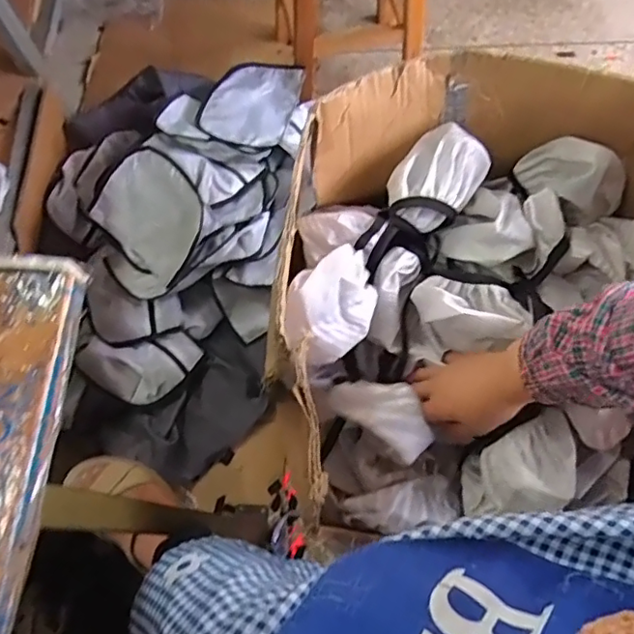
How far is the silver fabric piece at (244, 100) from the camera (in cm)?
106.8
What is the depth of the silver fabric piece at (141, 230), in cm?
95.2
